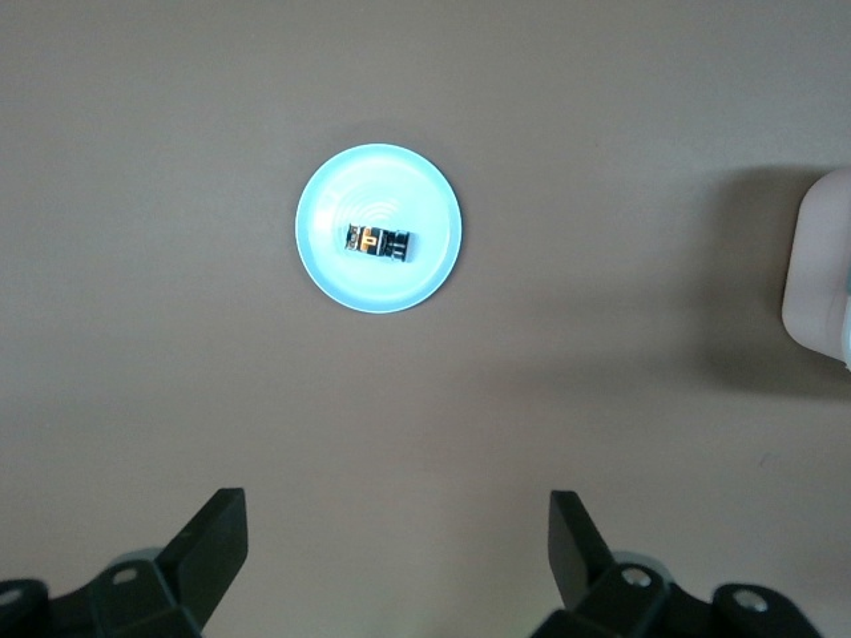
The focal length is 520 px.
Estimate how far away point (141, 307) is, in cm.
61.4
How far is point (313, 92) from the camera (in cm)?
56.9
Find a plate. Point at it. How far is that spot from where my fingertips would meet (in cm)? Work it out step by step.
Where the fingertips would meet: at (397, 519), depth ≈ 16.4 cm
Plate: at (400, 180), depth ≈ 57.2 cm
Ahead = object depth - fingertip depth = 57.2 - 16.4 = 40.8 cm
Right of the fingertips ≈ -2.2 cm
Down from the fingertips ≈ -22.3 cm
Straight-line distance = √(ahead² + right² + down²) = √(40.8² + (-2.2)² + (-22.3)²) = 46.5 cm
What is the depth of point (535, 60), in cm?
55.4
